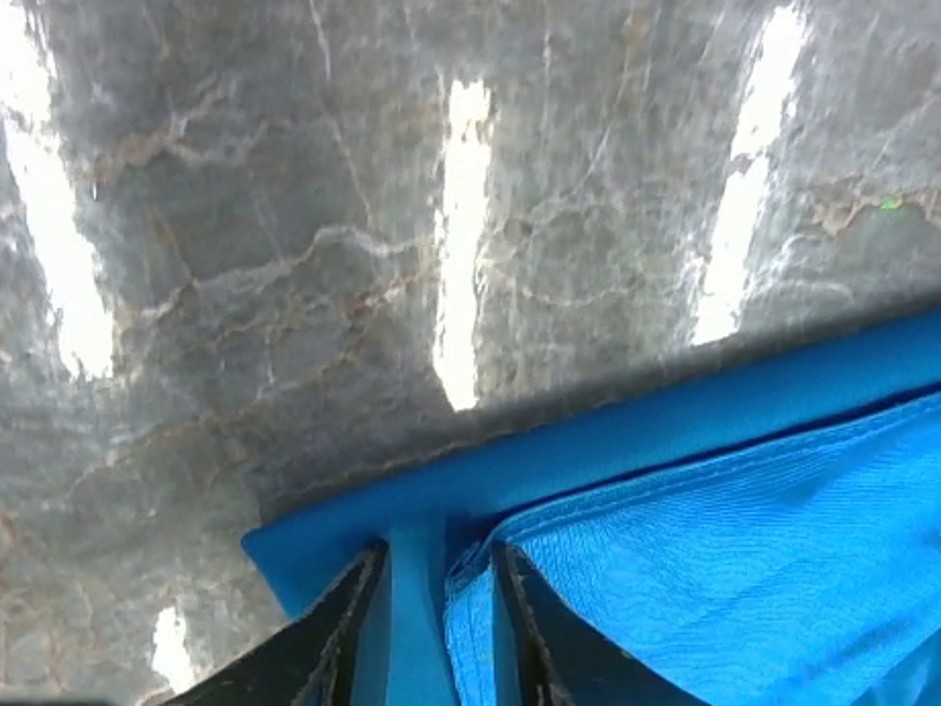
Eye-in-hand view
The blue fabric @ (842, 525) within 200 millimeters of the fingers' ends? Reply YES or NO.
Answer:
YES
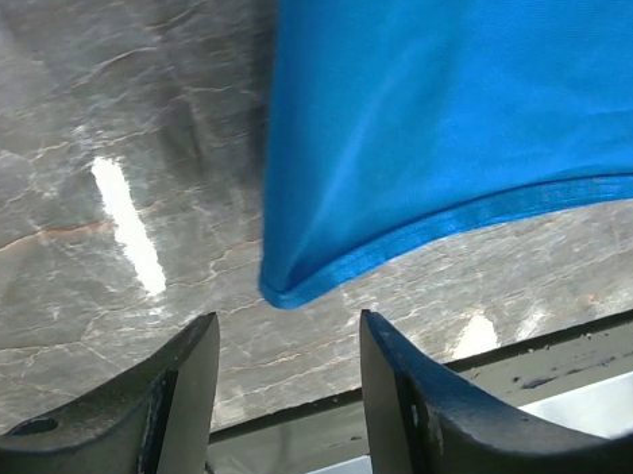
The blue fabric @ (470, 80) within 42 millimeters of the fingers' ends? Reply YES or NO.
Answer:
NO
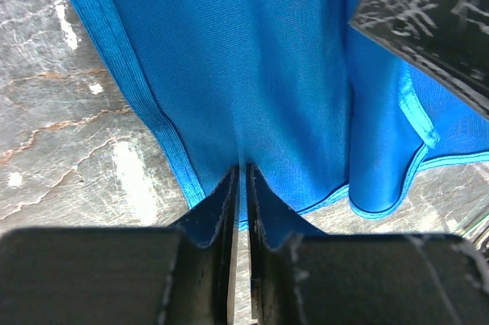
The blue fabric @ (223, 39) within 100 millimeters of the fingers' ends? Reply YES or NO.
Answer:
YES
